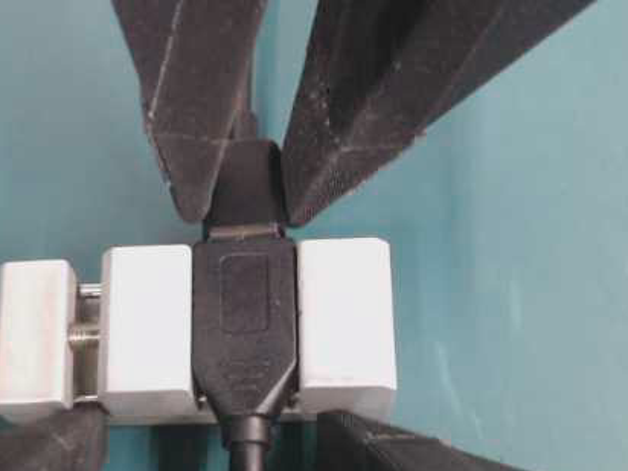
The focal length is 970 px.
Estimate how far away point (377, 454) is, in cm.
10.8
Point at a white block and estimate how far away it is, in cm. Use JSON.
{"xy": [348, 354], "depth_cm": 14.2}
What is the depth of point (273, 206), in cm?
15.0
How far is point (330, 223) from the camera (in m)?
0.18
